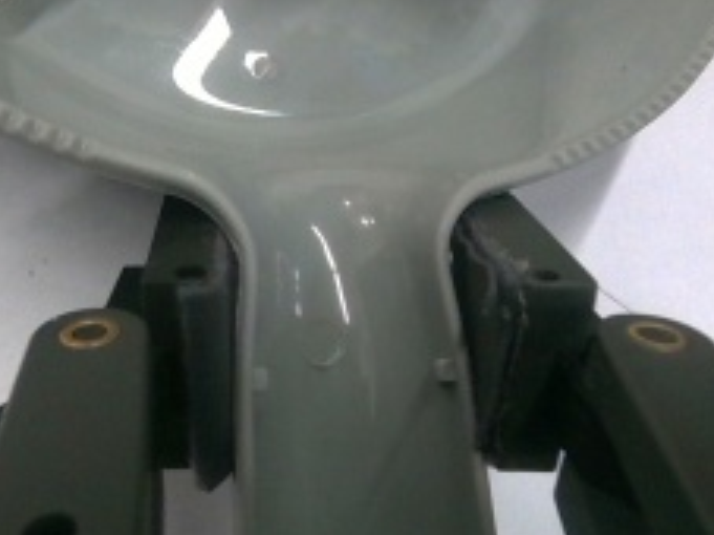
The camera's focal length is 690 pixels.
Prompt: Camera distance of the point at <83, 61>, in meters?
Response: 0.104 meters

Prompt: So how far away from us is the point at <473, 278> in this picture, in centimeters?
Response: 9.2 centimeters

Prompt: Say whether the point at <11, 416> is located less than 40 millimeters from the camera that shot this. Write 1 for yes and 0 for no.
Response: 0

